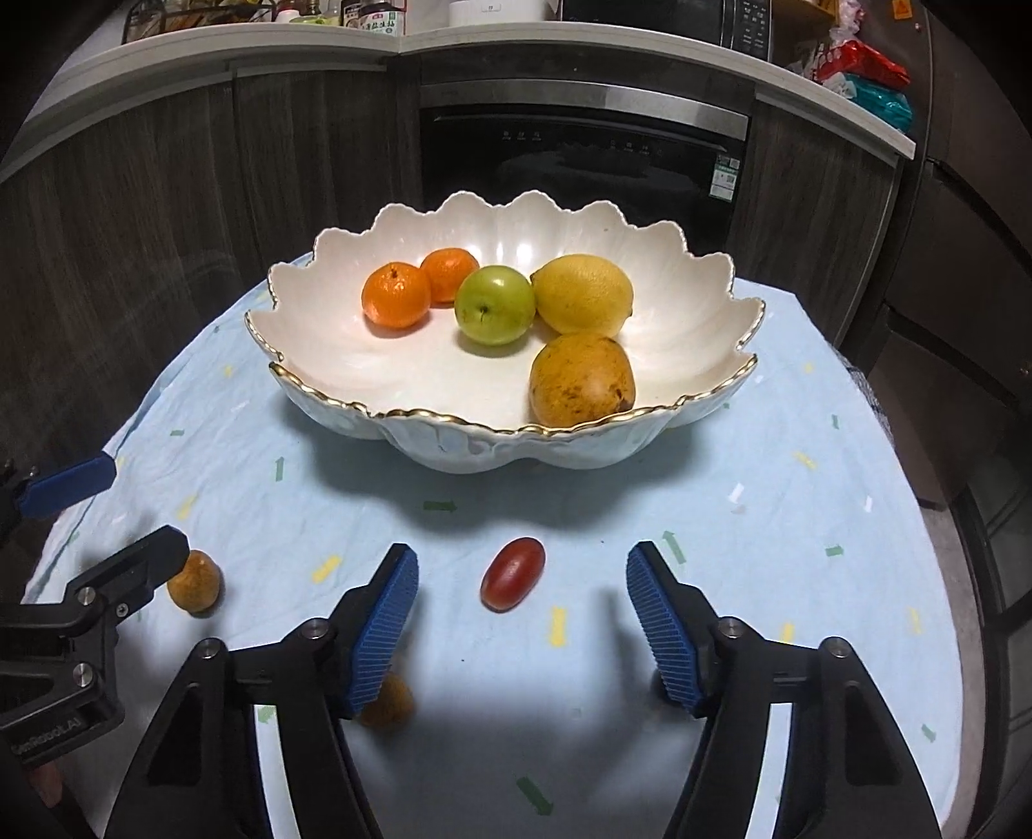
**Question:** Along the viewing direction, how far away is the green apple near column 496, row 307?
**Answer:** Its depth is about 0.211 m.

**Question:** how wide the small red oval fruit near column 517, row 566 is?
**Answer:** I'd estimate 0.017 m.

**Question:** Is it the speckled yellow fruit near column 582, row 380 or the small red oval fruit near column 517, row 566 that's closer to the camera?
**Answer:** The small red oval fruit is closer.

